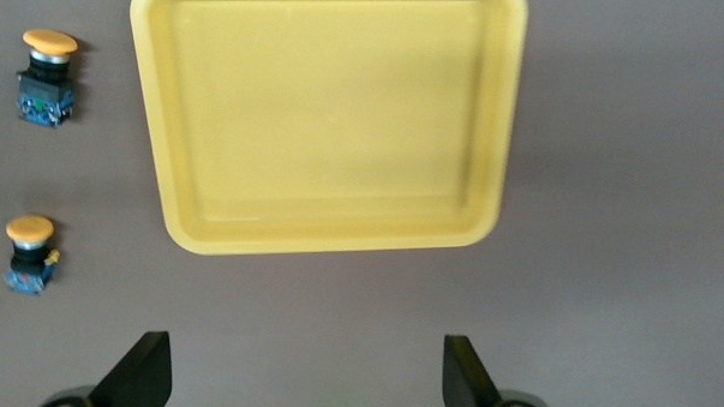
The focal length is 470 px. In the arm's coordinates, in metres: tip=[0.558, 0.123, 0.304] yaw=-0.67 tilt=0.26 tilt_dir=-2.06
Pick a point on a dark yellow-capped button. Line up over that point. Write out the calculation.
Dark yellow-capped button: at (49, 42)
Where the gripper would land: (312, 121)
Offset right in the image: about -0.214 m
Offset up in the image: about 0.082 m
Image right, in the arm's axes = (cos(yaw), sin(yaw)) = (cos(-0.67), sin(-0.67)) = (0.784, -0.621)
Image up, in the arm's axes = (-sin(yaw), cos(yaw)) = (0.621, 0.784)
Move = offset right * image right + offset up * image up = -0.214 * (0.784, -0.621) + 0.082 * (0.621, 0.784) = (-0.117, 0.197) m
Target = tip + move = (0.558, 0.123) + (-0.117, 0.197) = (0.441, 0.320) m
Length of the move = sqrt((-0.117)^2 + 0.197^2) = 0.229 m
Lined up to begin with (within 0.02 m)? 0.229 >= 0.02, so no
